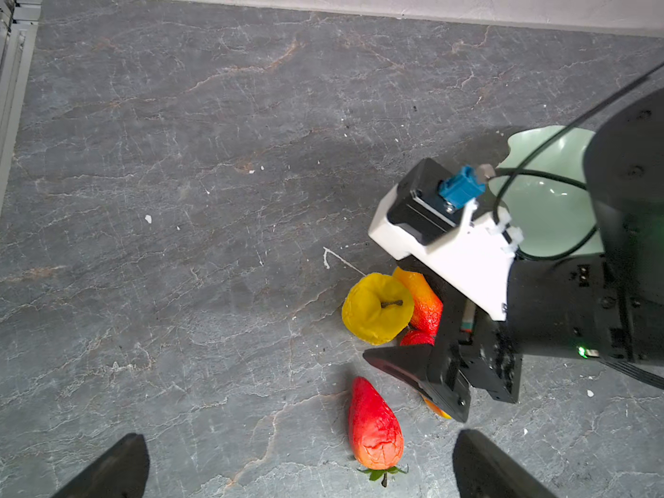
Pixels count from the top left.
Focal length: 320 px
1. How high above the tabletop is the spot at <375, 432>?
4.6 centimetres
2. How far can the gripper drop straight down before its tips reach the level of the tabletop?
23.3 centimetres
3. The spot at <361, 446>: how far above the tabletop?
4.3 centimetres
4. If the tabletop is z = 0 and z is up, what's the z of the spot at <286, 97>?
0.0 centimetres
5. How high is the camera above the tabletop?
33.8 centimetres
